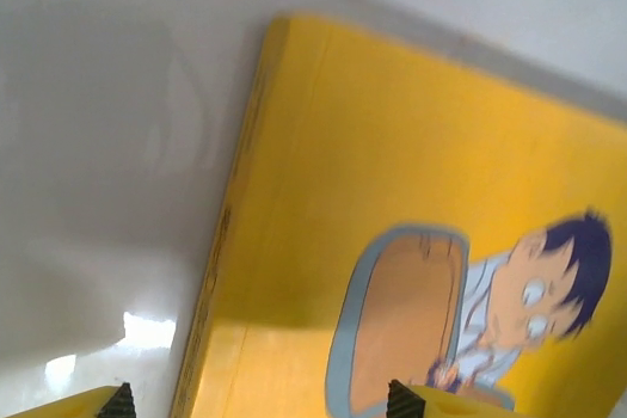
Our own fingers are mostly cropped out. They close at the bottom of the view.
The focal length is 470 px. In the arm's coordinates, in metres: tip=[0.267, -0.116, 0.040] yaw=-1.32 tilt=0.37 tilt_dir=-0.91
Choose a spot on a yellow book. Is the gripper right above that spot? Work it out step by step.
Yellow book: at (425, 228)
Going straight down, the gripper lands at: (242, 376)
Error right in the image ≈ 0.044 m
Error up in the image ≈ 0.030 m
Image right, in the arm's axes = (cos(yaw), sin(yaw)) = (cos(-1.32), sin(-1.32)) = (0.248, -0.969)
Image up, in the arm's axes = (-sin(yaw), cos(yaw)) = (0.969, 0.248)
Move = error right * image right + error up * image up = 0.044 * (0.248, -0.969) + 0.030 * (0.969, 0.248) = (0.040, -0.035) m
Goal = tip + move = (0.267, -0.116) + (0.040, -0.035) = (0.307, -0.151) m
Length of the move = sqrt(0.040^2 + (-0.035)^2) = 0.053 m
Lined up (within 0.02 m)? 0.053 >= 0.02, so no
